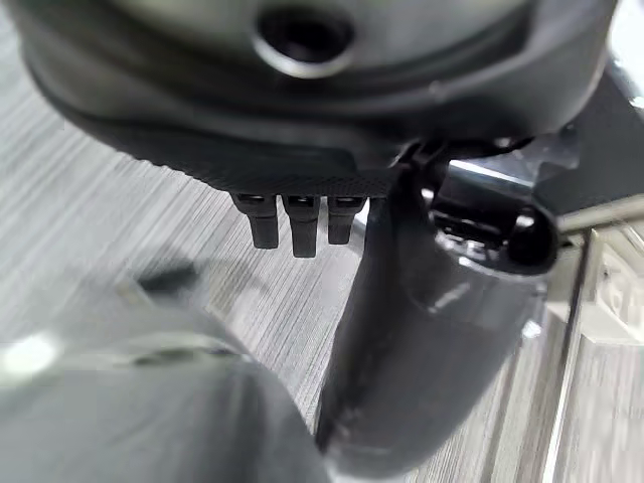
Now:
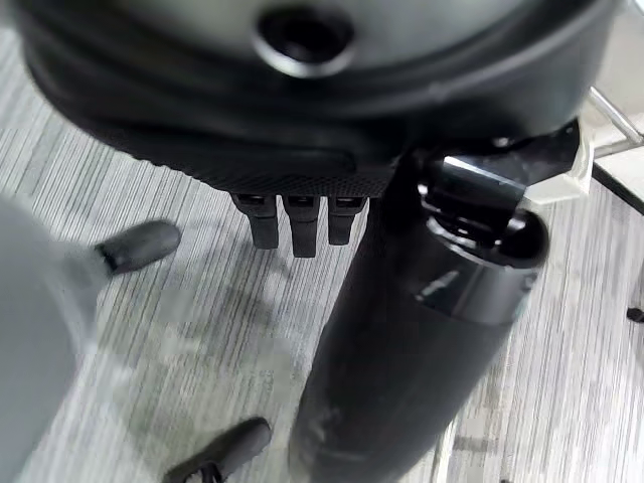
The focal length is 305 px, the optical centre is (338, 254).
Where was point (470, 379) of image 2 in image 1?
on the gripper
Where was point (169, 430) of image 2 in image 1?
out of view
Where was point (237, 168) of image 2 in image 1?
on the gripper
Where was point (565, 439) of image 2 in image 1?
out of view
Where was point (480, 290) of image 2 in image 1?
on the gripper
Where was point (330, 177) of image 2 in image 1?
on the gripper
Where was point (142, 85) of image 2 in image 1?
on the gripper
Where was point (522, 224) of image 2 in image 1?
on the gripper
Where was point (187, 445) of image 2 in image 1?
out of view
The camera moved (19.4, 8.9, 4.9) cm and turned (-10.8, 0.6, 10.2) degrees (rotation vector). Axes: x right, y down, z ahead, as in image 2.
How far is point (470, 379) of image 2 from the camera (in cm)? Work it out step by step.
In image 1: it moves with the camera, so can't triangulate
Depth by eye ≈ 6.7 cm
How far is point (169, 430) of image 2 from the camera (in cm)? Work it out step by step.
In image 1: out of view, so can't triangulate
Depth by eye ≈ 55.4 cm
